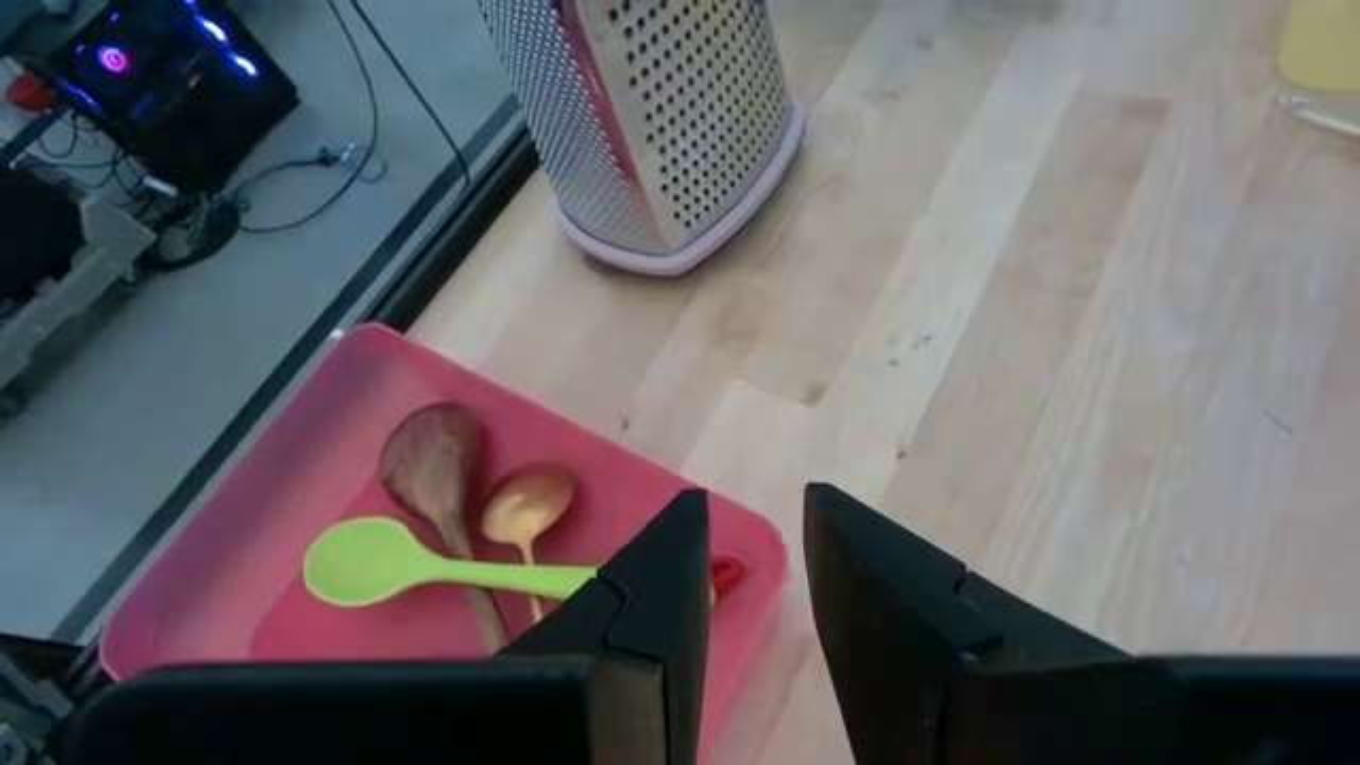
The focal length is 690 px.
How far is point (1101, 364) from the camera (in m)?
0.323
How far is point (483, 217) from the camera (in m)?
0.462
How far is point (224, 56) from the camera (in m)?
2.145
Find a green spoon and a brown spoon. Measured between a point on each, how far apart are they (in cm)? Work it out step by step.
Green spoon: at (370, 562), depth ≈ 33.9 cm
Brown spoon: at (532, 500), depth ≈ 34.1 cm
Offset across the image ≈ 8.5 cm
Depth offset = 34.1 − 33.9 = 0.2 cm
Distance = √(offset across the image² + depth offset²) = √(8.5² + 0.2²) = 8.5 cm
